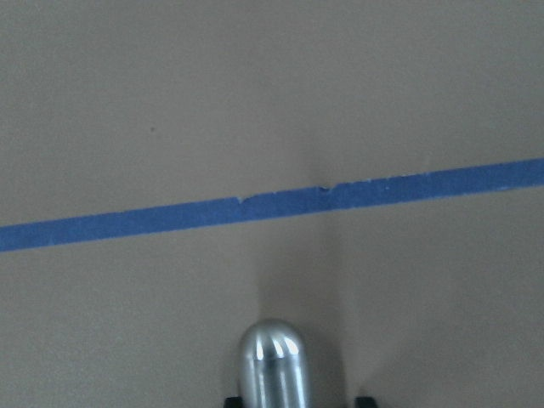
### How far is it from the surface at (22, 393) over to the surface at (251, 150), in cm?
It comes to 13.6 cm.

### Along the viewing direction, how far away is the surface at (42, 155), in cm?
It's about 15.3 cm away.

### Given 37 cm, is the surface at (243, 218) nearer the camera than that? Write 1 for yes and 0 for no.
1

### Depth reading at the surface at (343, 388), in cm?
About 15.3 cm.

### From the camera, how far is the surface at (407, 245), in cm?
Approximately 14.8 cm.

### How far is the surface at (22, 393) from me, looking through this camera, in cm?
That's 16.0 cm.

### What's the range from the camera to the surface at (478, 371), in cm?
Somewhere near 15.0 cm.

